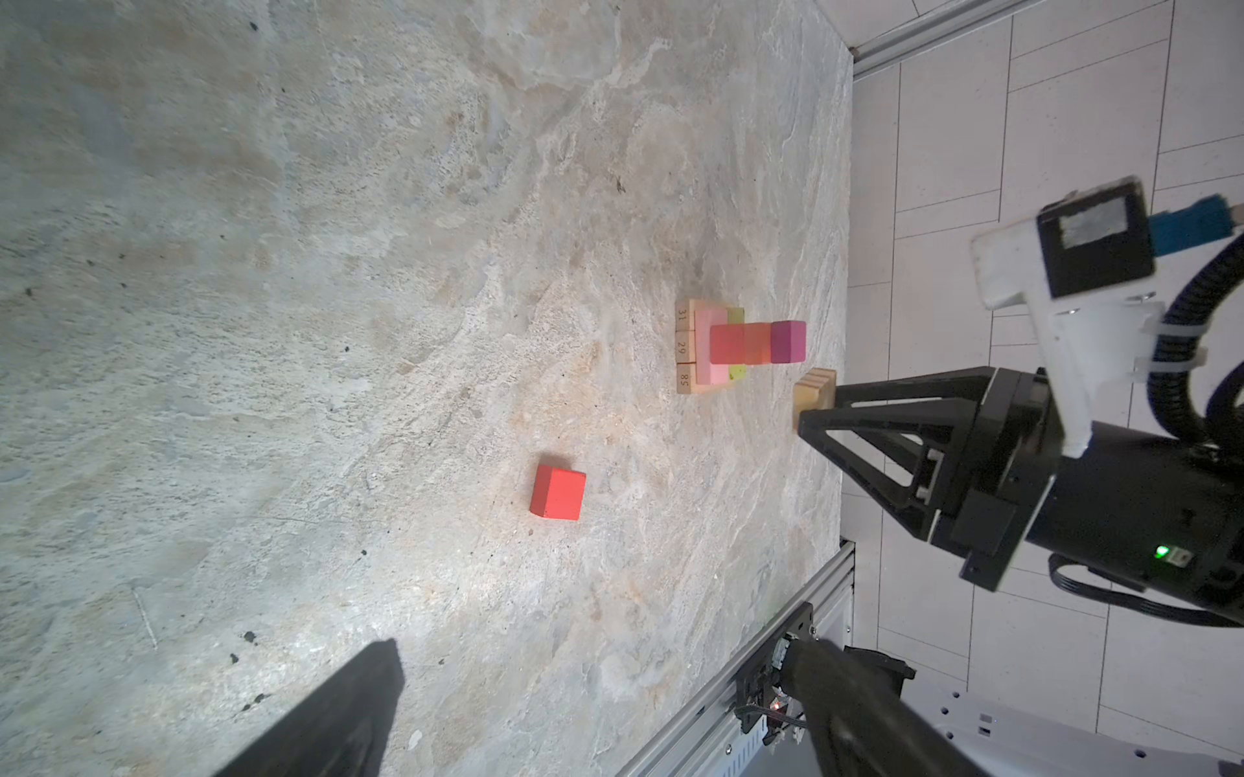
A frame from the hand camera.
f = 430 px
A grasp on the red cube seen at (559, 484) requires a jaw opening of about 32mm.
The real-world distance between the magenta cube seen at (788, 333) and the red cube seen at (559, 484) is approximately 222mm.
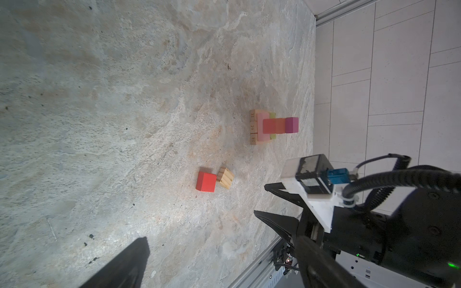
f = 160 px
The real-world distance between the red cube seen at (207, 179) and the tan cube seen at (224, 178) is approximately 46mm.
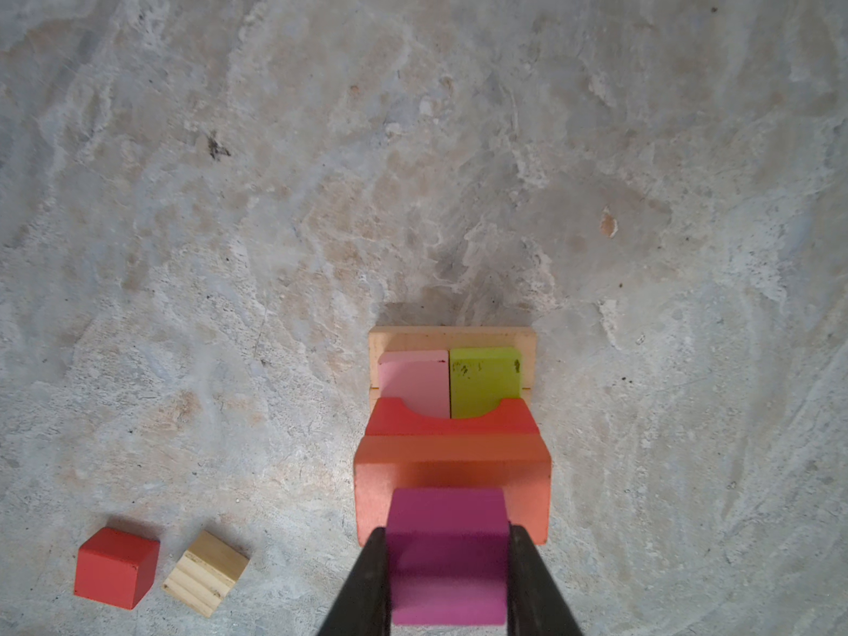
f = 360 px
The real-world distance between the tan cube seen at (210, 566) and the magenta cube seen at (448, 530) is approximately 175mm.
